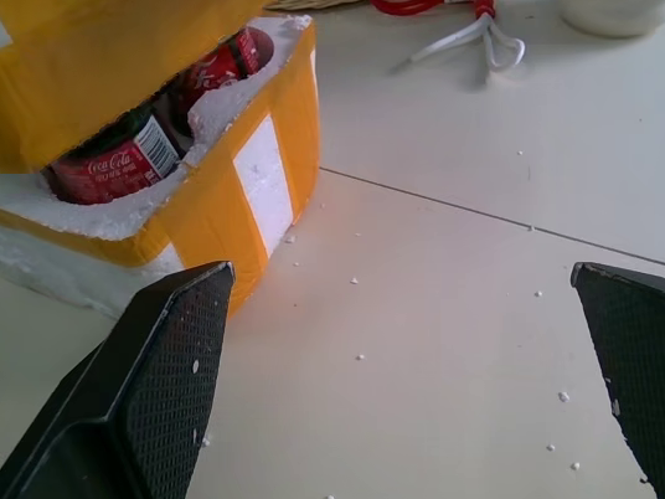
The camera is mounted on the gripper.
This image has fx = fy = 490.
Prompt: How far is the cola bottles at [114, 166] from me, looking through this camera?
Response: The camera is separated from the cola bottles at [114, 166] by 19.1 cm.

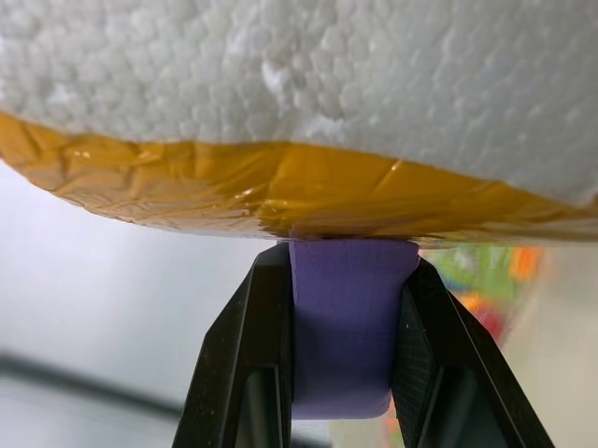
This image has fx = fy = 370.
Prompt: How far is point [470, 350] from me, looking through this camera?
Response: The camera is separated from point [470, 350] by 6.2 cm.

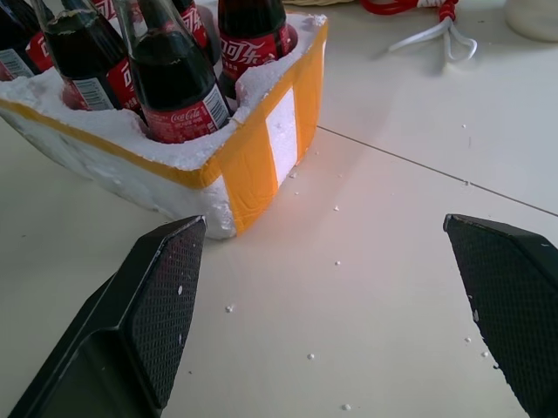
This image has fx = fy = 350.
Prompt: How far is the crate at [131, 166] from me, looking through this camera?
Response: The camera is separated from the crate at [131, 166] by 21.6 cm.

